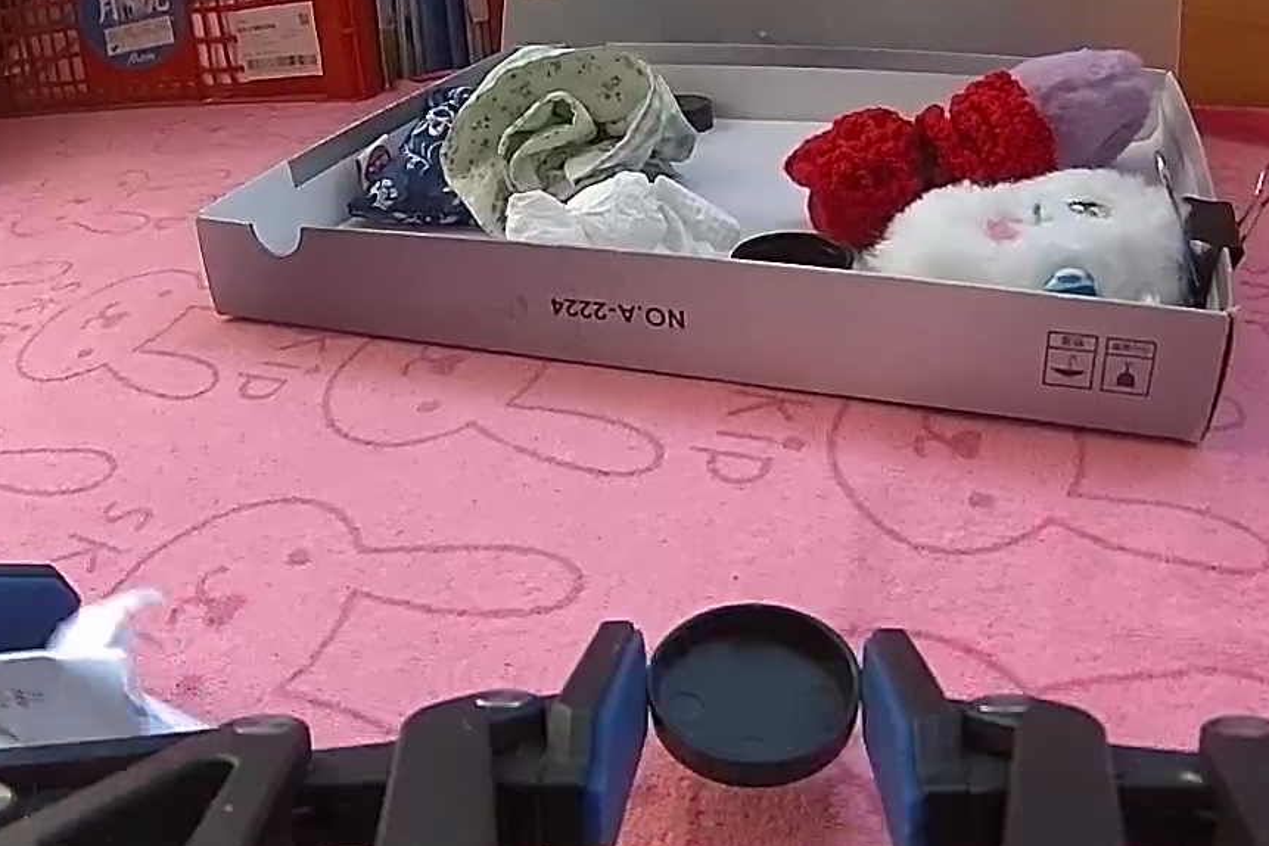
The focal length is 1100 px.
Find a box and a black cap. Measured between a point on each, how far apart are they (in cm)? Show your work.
Box: pixel (721, 333), depth ≈ 27.2 cm
Black cap: pixel (758, 690), depth ≈ 15.5 cm
Offset in the image plane ≈ 5.8 cm
Depth offset = 27.2 - 15.5 = 11.7 cm
Straight-line distance = √(offset in the image plane² + depth offset²) = √(5.8² + 11.7²) = 13.1 cm
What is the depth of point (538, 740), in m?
0.100
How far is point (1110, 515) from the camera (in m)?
0.232
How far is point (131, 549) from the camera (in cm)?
22.7
